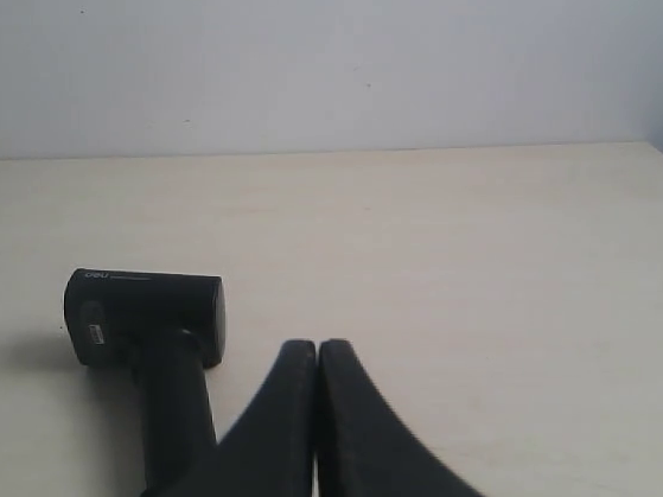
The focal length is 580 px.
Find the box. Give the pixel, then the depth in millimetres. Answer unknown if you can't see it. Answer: unknown
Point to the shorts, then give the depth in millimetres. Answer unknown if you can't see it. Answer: unknown
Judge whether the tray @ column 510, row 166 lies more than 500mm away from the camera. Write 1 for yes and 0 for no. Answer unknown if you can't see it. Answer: unknown
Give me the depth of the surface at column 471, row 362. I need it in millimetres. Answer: Approximately 399mm
